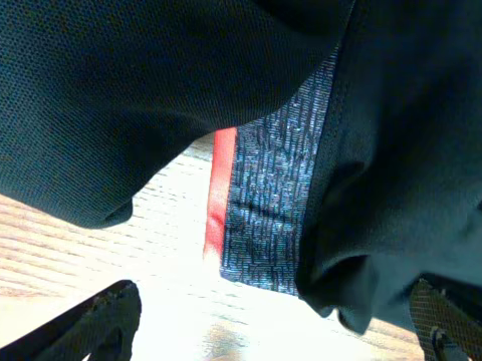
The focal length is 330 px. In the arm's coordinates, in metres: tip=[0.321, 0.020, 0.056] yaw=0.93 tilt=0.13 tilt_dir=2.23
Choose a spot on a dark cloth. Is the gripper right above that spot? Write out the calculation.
Dark cloth: at (451, 197)
Going straight down, the gripper lands at: (269, 213)
Offset right in the image ≈ 0.077 m
Offset up in the image ≈ 0.012 m
Image right, in the arm's axes = (cos(yaw), sin(yaw)) = (cos(0.93), sin(0.93)) = (0.598, 0.802)
Image up, in the arm's axes = (-sin(yaw), cos(yaw)) = (-0.802, 0.598)
Move = offset right * image right + offset up * image up = 0.077 * (0.598, 0.802) + 0.012 * (-0.802, 0.598) = (0.036, 0.069) m
Goal = tip + move = (0.321, 0.020) + (0.036, 0.069) = (0.357, 0.089) m
Distance to move = sqrt(0.036^2 + 0.069^2) = 0.078 m
Lined up (within 0.02 m)? 0.078 >= 0.02, so no
